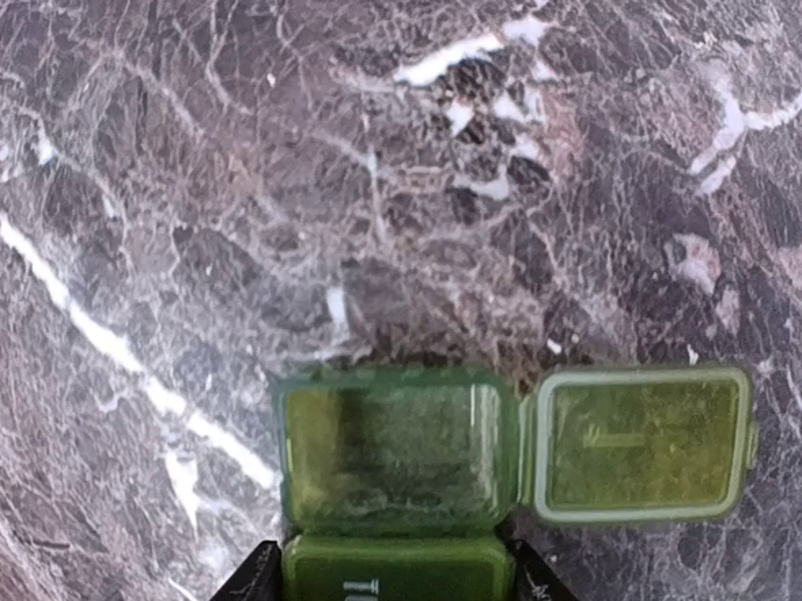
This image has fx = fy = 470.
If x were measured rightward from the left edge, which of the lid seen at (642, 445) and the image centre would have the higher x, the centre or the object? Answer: The object
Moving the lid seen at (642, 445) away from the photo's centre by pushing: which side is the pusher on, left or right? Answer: Left
